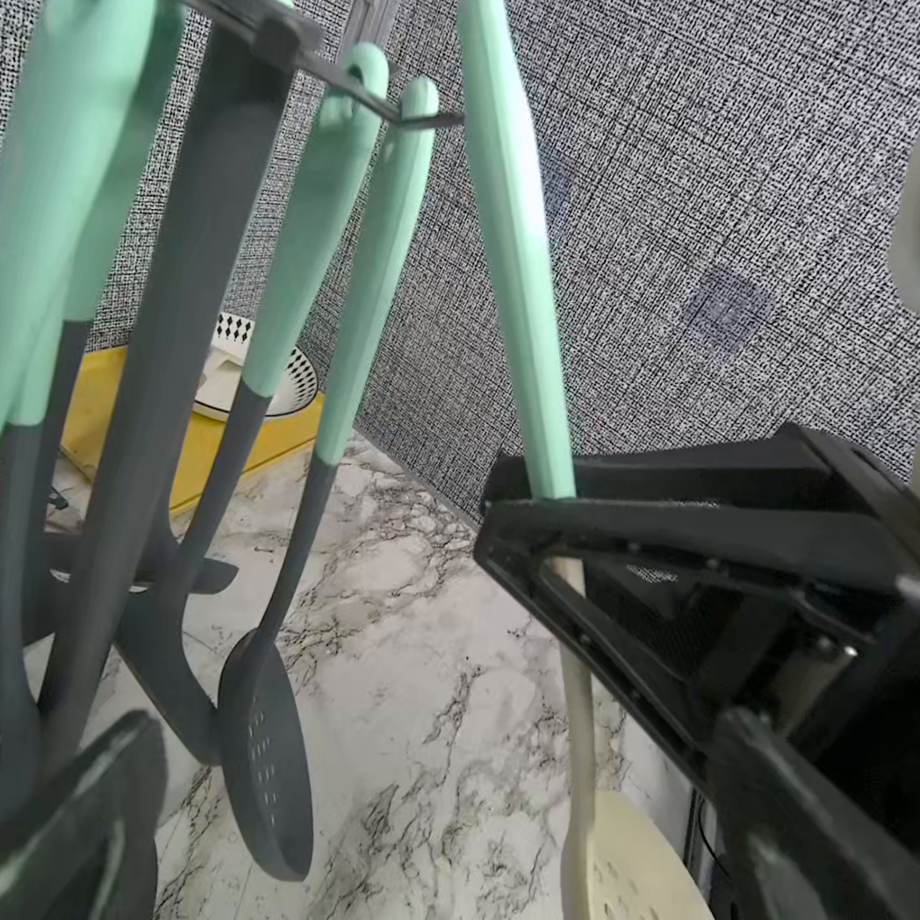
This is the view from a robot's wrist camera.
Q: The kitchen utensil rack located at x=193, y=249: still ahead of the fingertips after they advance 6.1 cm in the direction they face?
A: Yep.
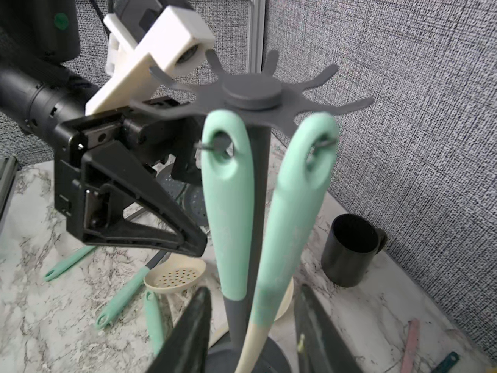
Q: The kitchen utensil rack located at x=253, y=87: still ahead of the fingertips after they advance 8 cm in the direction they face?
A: Nope.
